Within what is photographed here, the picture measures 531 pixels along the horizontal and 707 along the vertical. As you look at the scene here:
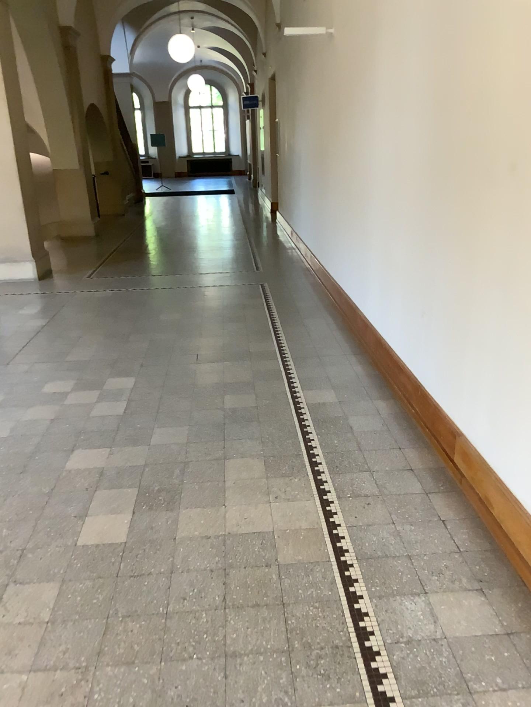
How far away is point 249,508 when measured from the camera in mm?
2584

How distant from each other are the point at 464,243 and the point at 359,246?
201 centimetres

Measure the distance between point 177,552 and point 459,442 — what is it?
133 centimetres

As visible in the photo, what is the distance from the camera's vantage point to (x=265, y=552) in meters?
2.30

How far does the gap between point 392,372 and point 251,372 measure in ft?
3.19

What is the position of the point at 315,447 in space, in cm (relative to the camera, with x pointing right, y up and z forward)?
(27, -53, 308)

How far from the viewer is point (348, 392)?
375 centimetres

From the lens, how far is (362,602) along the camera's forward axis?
2033 mm

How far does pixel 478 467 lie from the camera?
2.47 metres

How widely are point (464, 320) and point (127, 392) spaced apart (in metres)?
2.19

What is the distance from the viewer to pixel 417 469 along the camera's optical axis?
2844 mm

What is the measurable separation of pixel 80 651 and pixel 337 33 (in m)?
4.74

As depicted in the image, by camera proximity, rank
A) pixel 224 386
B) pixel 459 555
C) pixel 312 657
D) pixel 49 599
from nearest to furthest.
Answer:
pixel 312 657 < pixel 49 599 < pixel 459 555 < pixel 224 386

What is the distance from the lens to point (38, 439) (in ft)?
10.7

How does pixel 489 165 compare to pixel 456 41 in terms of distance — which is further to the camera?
pixel 456 41

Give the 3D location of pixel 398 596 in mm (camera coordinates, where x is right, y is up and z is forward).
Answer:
(467, -876, 2057)

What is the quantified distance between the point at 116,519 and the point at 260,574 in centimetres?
71

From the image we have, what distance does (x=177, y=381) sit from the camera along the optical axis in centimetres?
397

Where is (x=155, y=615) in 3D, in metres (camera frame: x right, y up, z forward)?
(-0.37, -0.92, 2.00)

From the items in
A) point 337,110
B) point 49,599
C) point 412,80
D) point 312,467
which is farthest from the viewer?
point 337,110

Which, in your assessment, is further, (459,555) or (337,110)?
(337,110)

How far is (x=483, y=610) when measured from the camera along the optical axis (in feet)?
6.52

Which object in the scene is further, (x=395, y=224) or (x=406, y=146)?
(x=395, y=224)
